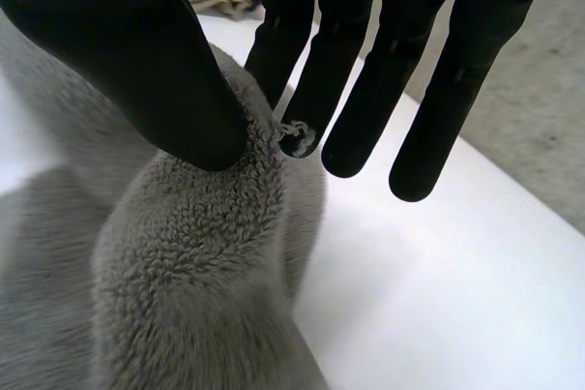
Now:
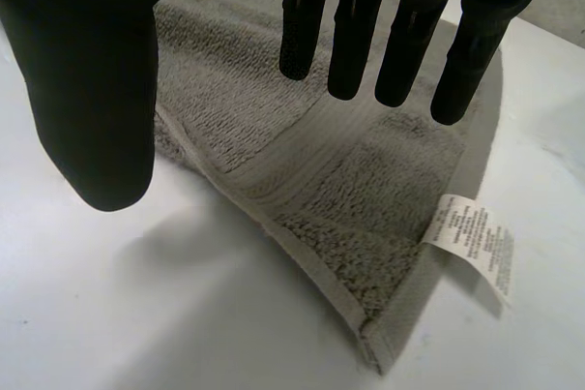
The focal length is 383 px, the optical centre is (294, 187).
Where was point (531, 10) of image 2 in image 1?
out of view
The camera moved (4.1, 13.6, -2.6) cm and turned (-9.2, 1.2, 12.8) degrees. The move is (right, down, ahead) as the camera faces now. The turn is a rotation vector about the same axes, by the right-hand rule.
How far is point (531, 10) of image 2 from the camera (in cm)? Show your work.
In image 1: out of view, so can't triangulate
Estimated depth ≈ 55.7 cm
